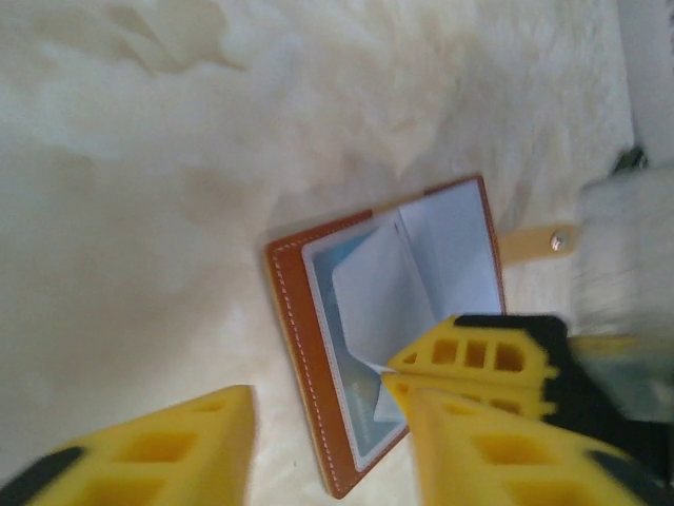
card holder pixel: (369, 316)
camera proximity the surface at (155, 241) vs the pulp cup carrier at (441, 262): not in frame
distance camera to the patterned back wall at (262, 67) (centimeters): no patterned back wall in this image
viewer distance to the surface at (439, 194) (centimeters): 21.3
